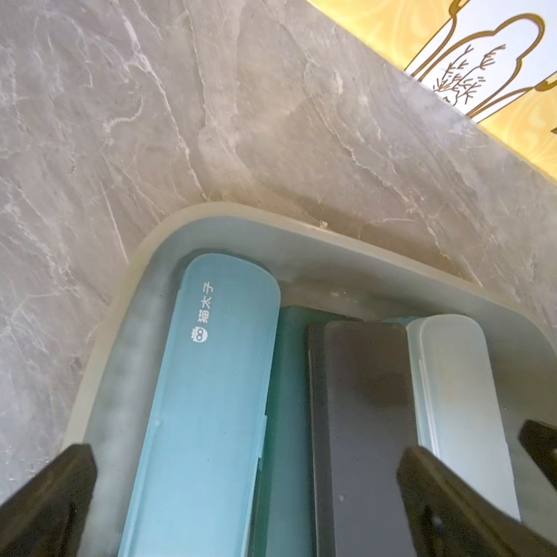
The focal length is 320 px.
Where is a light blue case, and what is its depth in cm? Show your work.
Pixel: (185, 534)
Endpoints: (150, 412), (263, 437)
Span in pixels = sqrt((263 - 150)^2 + (437 - 412)^2) = 116 px
Actual span: about 7.5 cm
Depth = focal length * actual span / span in pixels = 320 * 7.5 / 116 = 20.7 cm
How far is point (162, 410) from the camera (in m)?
0.200
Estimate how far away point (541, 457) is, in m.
0.176
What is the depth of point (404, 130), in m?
0.352
